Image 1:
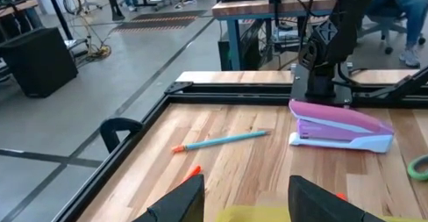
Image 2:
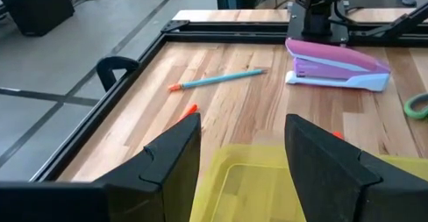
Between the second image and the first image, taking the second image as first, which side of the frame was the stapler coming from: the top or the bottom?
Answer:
The top
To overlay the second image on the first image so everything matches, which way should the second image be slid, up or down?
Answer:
Down
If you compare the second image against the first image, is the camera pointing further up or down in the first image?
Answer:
Up
